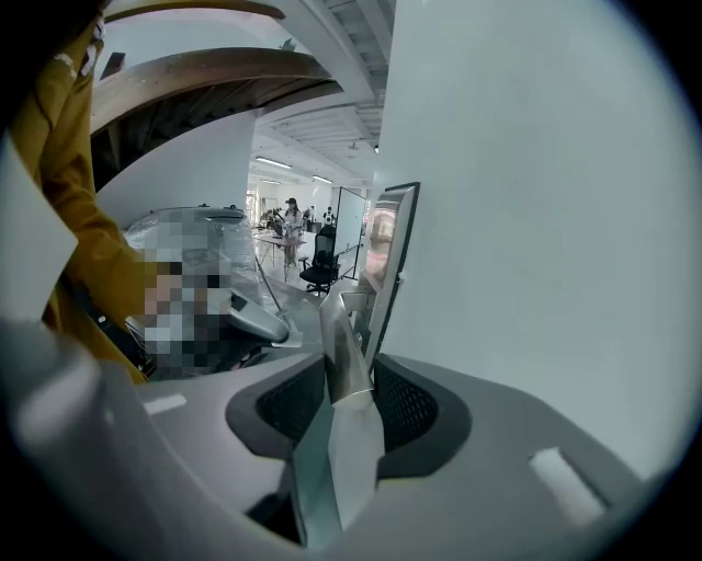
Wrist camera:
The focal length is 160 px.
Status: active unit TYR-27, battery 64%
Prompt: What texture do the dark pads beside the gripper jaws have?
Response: A fine mesh of small dimples

Prompt: What's the as-the-crow-flies distance from the spot seen at [343, 351] to the spot at [402, 137]? Reply in plain English.
Response: The distance is about 221 mm.

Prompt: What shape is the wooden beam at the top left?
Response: Curved, like an arch

Prompt: Assess if the spot at [402, 137] is at a larger distance from the camera than the spot seen at [343, 351]. (Y/N)
Response: Y

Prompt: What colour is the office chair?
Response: Black

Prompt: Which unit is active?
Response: The active unit is TYR-27.

